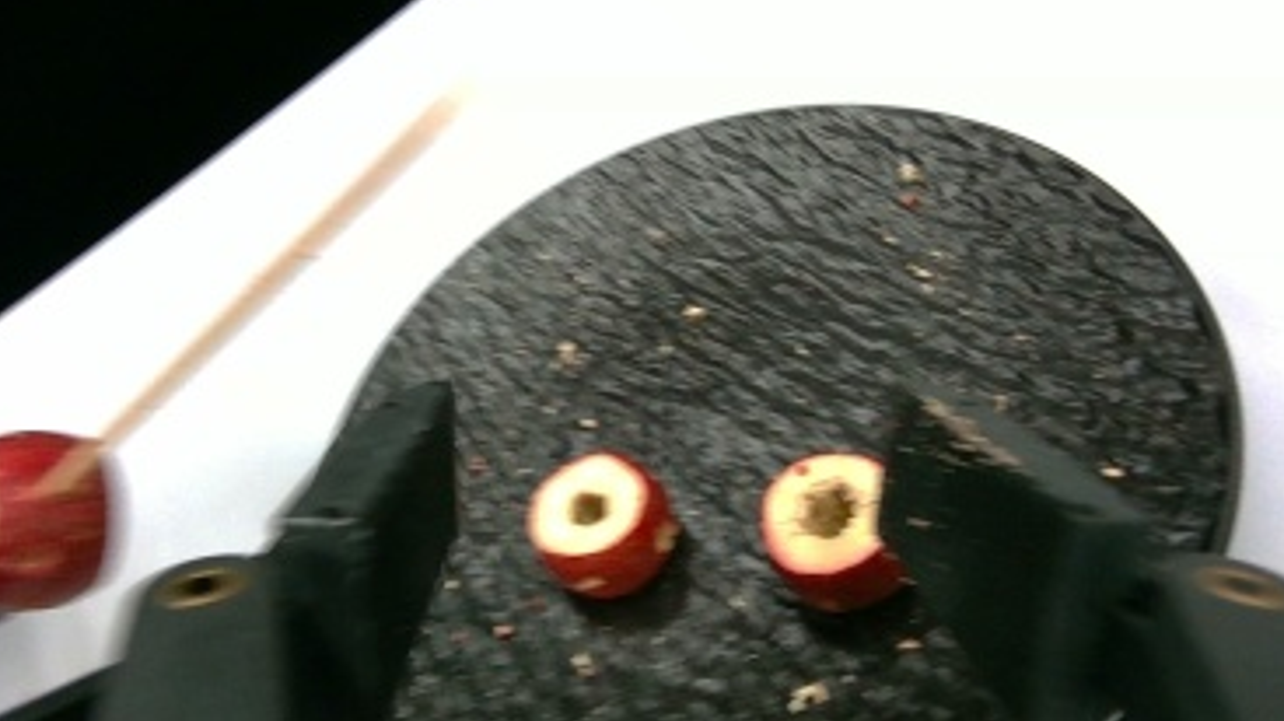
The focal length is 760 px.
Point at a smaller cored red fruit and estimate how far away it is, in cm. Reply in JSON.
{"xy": [603, 526], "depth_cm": 15.8}
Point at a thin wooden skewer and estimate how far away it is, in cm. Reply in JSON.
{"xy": [61, 477], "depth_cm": 12.4}
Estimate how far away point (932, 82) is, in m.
0.251
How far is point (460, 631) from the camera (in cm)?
17.2
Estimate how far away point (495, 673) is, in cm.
16.2
